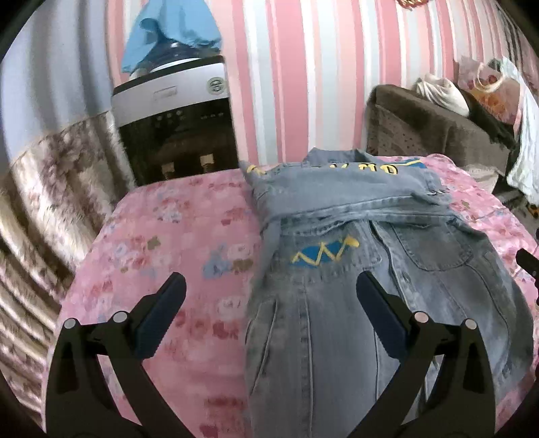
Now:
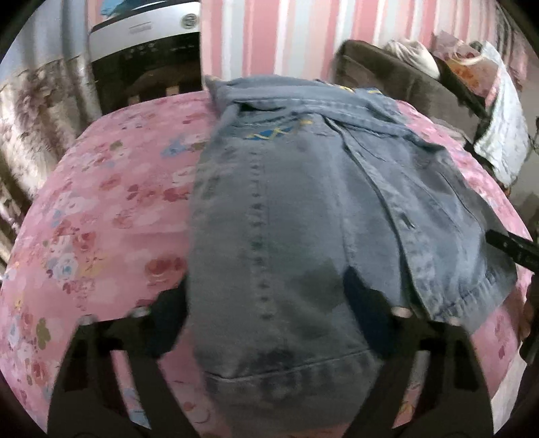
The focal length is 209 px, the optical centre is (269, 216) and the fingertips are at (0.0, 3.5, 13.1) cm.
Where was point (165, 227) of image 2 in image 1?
[219, 367]
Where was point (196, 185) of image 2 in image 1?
[247, 341]
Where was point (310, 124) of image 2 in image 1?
[357, 248]
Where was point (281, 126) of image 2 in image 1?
[325, 238]
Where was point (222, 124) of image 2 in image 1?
[267, 251]
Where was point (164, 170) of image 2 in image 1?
[209, 297]
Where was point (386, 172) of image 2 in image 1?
[427, 290]
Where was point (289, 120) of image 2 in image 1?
[334, 229]
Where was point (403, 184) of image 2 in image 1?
[441, 305]
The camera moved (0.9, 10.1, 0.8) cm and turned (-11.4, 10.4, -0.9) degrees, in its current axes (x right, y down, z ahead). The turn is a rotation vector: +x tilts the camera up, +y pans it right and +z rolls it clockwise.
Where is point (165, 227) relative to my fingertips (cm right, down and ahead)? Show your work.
Same point in image 1: (219, 367)
Lens distortion: too large to triangulate
Depth: about 16.3 cm
Right of the camera: about -8.8 cm
Down from the camera: about 1.0 cm
Offset = (right, down, depth) - fingertips = (-8.8, 1.0, 16.3) - (0.0, 3.5, 13.1) = (-8.8, -2.5, 3.2) cm
Between the fingers? no
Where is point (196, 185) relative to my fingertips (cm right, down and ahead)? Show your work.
Same point in image 1: (247, 341)
Lens distortion: too large to triangulate
Depth: about 14.4 cm
Right of the camera: about -5.3 cm
Down from the camera: about -2.2 cm
Offset = (right, down, depth) - fingertips = (-5.3, -2.2, 14.4) - (0.0, 3.5, 13.1) = (-5.3, -5.7, 1.3) cm
Between the fingers? no
